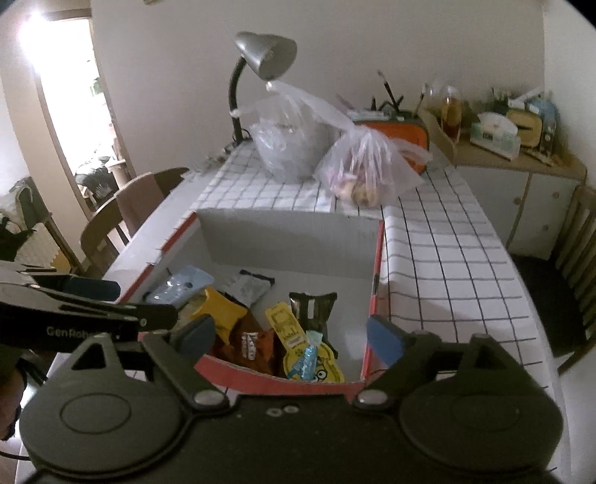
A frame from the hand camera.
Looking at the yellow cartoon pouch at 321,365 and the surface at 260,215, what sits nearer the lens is the yellow cartoon pouch at 321,365.
